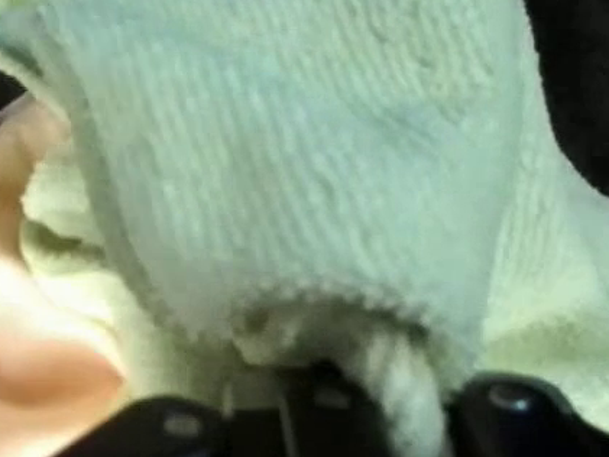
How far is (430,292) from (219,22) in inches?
1.85

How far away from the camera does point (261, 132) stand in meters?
0.139

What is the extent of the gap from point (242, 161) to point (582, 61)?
0.194 m

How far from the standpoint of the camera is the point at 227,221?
13.6cm

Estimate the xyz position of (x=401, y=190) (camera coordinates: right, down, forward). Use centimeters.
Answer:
(1.2, -0.5, 14.0)

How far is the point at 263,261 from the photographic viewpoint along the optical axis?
0.134m

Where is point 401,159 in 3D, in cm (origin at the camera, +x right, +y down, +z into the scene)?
(1.2, -0.9, 14.2)

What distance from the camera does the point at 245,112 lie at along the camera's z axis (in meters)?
0.140

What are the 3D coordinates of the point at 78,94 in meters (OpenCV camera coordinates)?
(-0.031, -0.018, 0.141)

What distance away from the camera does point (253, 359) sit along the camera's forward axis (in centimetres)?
14.0

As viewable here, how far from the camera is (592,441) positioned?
0.408ft

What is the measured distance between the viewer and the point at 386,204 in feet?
0.454

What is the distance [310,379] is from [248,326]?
0.035ft

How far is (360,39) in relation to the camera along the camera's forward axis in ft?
0.489

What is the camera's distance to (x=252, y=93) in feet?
0.461
